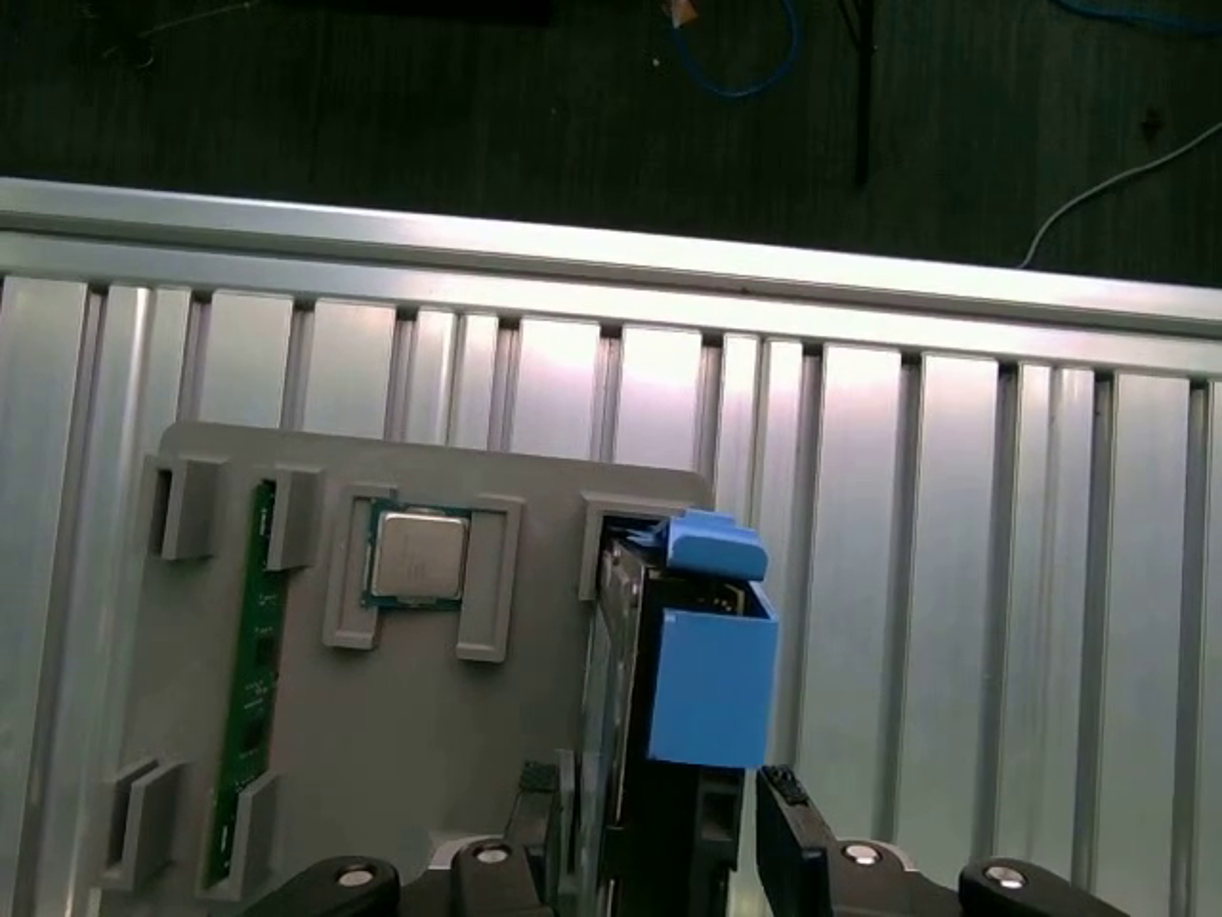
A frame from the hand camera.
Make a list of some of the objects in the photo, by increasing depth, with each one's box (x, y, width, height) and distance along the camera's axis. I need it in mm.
1. green RAM module: [204, 481, 82, 405]; 255 mm
2. silver CPU processor: [370, 512, 100, 90]; 268 mm

